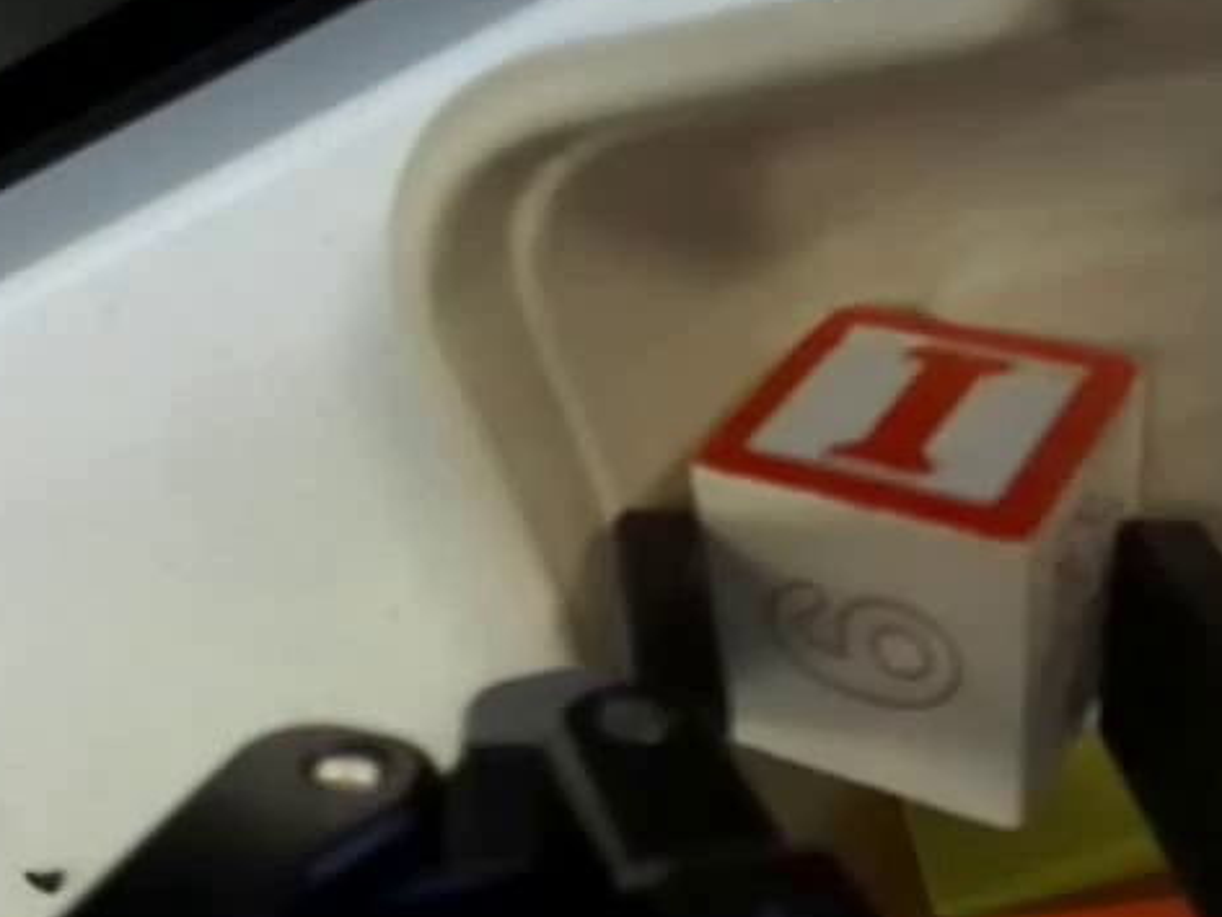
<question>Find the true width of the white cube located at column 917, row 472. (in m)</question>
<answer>0.034 m</answer>
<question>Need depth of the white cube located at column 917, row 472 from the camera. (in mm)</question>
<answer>Its depth is about 154 mm.</answer>
